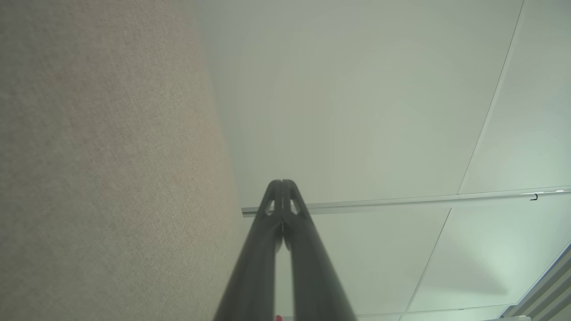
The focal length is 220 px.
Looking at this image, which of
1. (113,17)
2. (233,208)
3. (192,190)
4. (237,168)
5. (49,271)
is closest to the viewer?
(49,271)

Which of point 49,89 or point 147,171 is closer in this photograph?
point 49,89

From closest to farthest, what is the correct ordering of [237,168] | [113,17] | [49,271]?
[49,271], [113,17], [237,168]

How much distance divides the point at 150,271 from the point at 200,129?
0.211 metres

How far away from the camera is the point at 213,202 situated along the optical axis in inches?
14.34

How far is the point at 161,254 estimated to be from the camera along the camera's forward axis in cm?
22.5

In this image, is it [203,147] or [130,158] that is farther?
[203,147]

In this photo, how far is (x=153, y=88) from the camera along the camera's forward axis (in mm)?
225

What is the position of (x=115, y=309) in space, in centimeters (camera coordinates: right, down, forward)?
(-13.9, 11.4, 16.9)

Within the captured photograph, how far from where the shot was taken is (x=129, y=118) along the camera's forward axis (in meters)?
0.190

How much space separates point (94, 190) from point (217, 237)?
237 mm

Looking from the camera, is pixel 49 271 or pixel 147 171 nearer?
pixel 49 271

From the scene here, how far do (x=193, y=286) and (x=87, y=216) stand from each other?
0.597 ft

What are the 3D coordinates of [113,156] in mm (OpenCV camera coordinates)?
(-139, -10, 172)

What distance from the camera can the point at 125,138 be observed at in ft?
0.605

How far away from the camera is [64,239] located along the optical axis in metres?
0.134

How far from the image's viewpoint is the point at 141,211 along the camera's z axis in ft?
0.653

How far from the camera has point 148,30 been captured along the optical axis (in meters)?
0.224

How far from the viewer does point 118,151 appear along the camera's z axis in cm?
17.7

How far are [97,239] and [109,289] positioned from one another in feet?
0.145

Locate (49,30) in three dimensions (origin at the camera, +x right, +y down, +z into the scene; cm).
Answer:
(-14.7, -8.7, 12.5)

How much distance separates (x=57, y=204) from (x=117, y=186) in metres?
0.046

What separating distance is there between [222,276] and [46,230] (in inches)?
11.69
